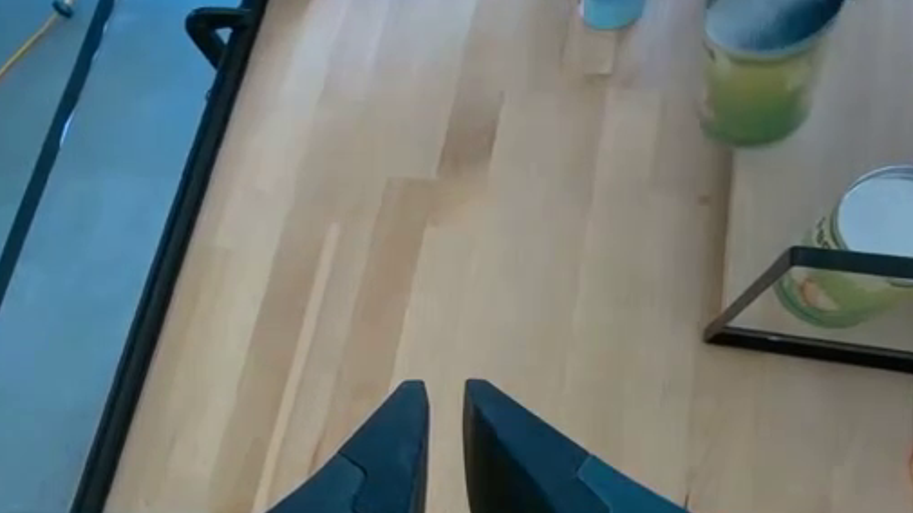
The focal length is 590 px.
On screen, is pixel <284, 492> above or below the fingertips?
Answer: below
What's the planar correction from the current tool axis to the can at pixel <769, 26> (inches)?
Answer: right 8.3 in, up 3.7 in
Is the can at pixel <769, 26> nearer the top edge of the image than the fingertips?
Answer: yes
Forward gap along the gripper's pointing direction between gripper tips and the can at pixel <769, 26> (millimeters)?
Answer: 277 mm
